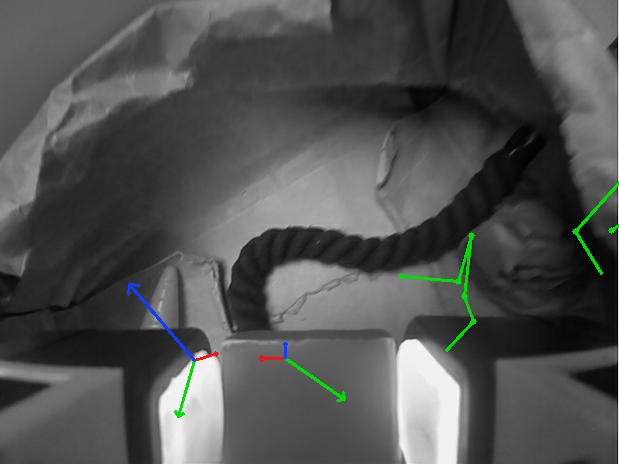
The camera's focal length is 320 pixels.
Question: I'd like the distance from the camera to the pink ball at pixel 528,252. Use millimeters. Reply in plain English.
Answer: Roughly 120 millimetres.

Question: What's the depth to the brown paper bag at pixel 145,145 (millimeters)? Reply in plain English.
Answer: It's about 147 millimetres away.

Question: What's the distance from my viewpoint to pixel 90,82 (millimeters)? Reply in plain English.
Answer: The depth is 102 millimetres.

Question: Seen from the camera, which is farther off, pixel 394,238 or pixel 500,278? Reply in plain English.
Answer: Pixel 394,238 is deeper.

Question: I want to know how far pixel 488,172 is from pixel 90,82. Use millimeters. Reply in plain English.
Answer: That's roughly 158 millimetres.

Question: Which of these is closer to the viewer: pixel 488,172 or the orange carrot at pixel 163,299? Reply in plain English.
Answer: Closer: pixel 488,172

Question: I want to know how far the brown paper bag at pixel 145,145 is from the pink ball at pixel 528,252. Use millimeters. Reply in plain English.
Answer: They're about 171 millimetres apart.

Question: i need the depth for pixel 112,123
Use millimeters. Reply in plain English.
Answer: The camera is 107 millimetres from pixel 112,123.

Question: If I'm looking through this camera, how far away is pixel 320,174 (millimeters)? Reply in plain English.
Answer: It's roughly 182 millimetres from the lens.

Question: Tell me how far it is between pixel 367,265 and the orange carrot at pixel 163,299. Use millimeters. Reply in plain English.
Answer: I get 107 millimetres.

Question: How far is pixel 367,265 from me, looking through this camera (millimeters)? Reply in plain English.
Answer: It's 157 millimetres away.

